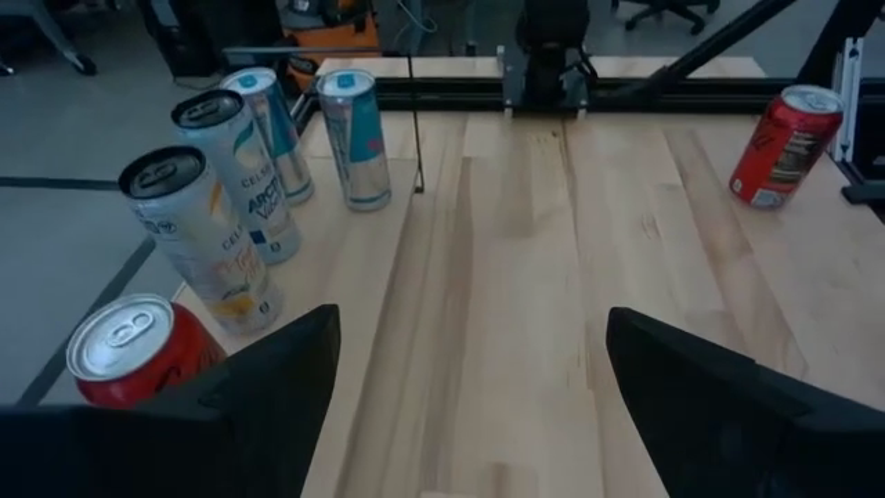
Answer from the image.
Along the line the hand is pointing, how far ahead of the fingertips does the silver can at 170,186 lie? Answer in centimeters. About 18 centimeters.
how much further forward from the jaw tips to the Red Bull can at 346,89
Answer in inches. About 13 inches along the axis.
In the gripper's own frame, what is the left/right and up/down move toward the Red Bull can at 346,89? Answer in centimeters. You'd move 10 centimeters left and 6 centimeters up.
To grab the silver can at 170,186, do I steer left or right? Going by the photo, left.
